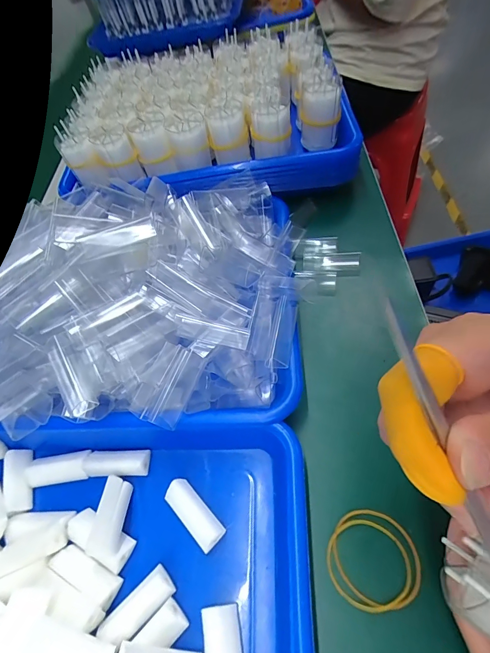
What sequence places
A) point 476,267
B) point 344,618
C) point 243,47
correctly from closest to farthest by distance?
point 344,618, point 243,47, point 476,267

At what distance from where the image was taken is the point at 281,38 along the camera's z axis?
0.440 meters

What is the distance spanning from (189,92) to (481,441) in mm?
425

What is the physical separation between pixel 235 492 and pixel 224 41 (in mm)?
533

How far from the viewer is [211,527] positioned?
223 mm

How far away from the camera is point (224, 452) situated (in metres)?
0.253

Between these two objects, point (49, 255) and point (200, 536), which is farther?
point (49, 255)

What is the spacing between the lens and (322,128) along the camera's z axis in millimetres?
365

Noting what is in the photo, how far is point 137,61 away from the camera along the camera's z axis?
17.81 inches

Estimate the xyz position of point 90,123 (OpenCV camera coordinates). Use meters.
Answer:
(-0.171, -0.226, 0.379)

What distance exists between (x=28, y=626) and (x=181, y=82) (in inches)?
19.73

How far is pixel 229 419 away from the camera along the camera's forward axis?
0.240 meters

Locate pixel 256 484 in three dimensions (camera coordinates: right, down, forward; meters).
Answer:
(0.008, 0.110, 0.238)

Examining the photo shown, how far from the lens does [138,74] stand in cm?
43.0

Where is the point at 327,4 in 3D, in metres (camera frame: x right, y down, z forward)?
(0.227, -0.890, 0.944)

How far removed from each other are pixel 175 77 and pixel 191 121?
12.4cm

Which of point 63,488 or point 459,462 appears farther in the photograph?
point 63,488

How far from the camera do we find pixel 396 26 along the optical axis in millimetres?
823

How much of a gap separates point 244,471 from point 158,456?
67mm

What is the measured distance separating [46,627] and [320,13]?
1.366 metres

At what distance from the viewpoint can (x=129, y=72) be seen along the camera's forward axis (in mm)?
434

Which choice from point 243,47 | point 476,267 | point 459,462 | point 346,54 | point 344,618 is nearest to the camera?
point 459,462

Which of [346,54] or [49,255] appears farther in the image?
[346,54]
